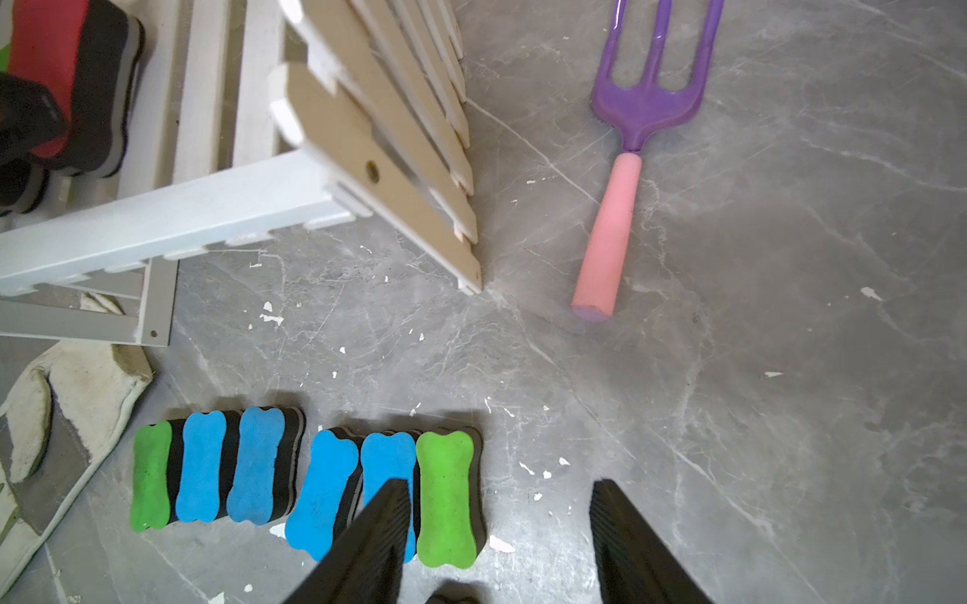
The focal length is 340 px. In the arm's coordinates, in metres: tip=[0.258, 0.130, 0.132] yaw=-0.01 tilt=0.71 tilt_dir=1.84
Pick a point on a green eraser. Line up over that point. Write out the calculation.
Green eraser: pixel (451, 537)
Spot straight below the gripper: (541, 434)
Error right in the image ≈ -0.051 m
Error up in the image ≈ -0.053 m
Image right, in the arm's axes = (cos(yaw), sin(yaw)) = (cos(-0.01), sin(-0.01)) = (1.000, -0.010)
Image up, in the arm's axes = (-sin(yaw), cos(yaw)) = (0.010, 1.000)
Move = error right * image right + error up * image up = -0.051 * (1.000, -0.010) + (-0.053) * (0.010, 1.000) = (-0.052, -0.052) m
Target = tip + move = (0.258, 0.130) + (-0.052, -0.052) = (0.206, 0.078) m
Length of the move = sqrt((-0.052)^2 + (-0.052)^2) = 0.074 m
Lined up before the move (within 0.02 m)? 0.074 >= 0.02, so no
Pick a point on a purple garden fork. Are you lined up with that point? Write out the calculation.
Purple garden fork: pixel (642, 109)
Spot straight below the gripper: (541, 434)
Error right in the image ≈ 0.075 m
Error up in the image ≈ 0.201 m
Image right, in the arm's axes = (cos(yaw), sin(yaw)) = (cos(-0.01), sin(-0.01)) = (1.000, -0.010)
Image up, in the arm's axes = (-sin(yaw), cos(yaw)) = (0.010, 1.000)
Move = error right * image right + error up * image up = 0.075 * (1.000, -0.010) + 0.201 * (0.010, 1.000) = (0.077, 0.200) m
Target = tip + move = (0.258, 0.130) + (0.077, 0.200) = (0.335, 0.330) m
Length of the move = sqrt(0.077^2 + 0.200^2) = 0.214 m
Lined up (within 0.02 m)? 0.214 >= 0.02, so no
